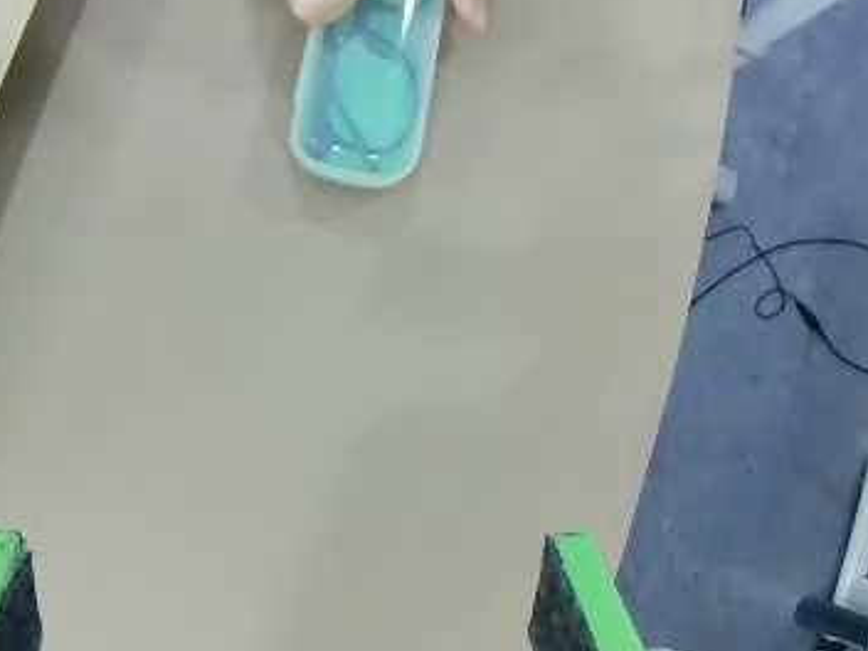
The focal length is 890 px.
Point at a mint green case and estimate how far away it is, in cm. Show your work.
Pixel: (373, 94)
Endpoints: (303, 48), (434, 70)
Size in pixels = √((434 - 303)² + (70 - 48)²) = 133 px
True size ≈ 6.3 cm
Distance from the camera = focal length × true size / size in pixels = 890 × 6.3 / 133 = 42.2 cm
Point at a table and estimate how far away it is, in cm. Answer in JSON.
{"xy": [255, 415], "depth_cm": 41.1}
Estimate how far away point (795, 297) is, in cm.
137.9
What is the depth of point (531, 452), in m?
0.422
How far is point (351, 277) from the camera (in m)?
0.419
